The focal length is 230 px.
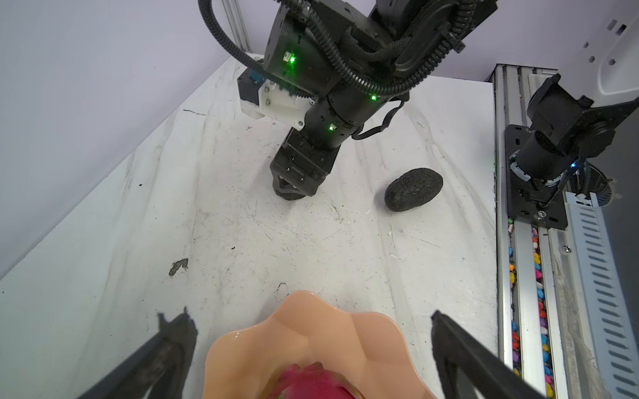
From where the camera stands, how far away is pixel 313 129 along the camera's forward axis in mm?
273

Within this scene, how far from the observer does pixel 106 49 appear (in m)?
0.44

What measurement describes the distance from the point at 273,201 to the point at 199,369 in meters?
0.24

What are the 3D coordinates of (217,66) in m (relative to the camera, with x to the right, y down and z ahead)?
(-0.308, -0.375, 0.693)

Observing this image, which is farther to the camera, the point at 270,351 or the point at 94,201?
the point at 94,201

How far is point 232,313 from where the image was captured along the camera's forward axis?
319 millimetres

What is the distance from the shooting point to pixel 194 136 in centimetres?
51.7

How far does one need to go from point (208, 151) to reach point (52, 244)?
0.30 meters

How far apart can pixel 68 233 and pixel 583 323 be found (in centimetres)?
76.4

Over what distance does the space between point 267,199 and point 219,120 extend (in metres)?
0.26

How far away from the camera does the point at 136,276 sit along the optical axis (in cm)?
35.6

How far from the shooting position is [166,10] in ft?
1.73

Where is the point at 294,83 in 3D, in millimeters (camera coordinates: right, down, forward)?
(-23, -96, 208)

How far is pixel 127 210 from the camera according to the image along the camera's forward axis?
1.388 feet

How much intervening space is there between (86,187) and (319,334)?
536 mm

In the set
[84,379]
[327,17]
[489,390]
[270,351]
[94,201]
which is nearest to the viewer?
[489,390]

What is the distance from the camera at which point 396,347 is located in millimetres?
236

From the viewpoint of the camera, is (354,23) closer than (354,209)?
Yes

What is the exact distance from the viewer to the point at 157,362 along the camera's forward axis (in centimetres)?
7.2

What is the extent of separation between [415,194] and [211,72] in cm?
66.1

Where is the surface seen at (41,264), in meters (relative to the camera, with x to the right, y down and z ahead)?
(-0.456, 0.099, 0.378)

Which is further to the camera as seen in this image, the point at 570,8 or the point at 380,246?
the point at 570,8

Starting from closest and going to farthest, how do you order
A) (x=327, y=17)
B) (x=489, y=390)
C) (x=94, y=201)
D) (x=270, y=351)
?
(x=489, y=390) < (x=327, y=17) < (x=270, y=351) < (x=94, y=201)
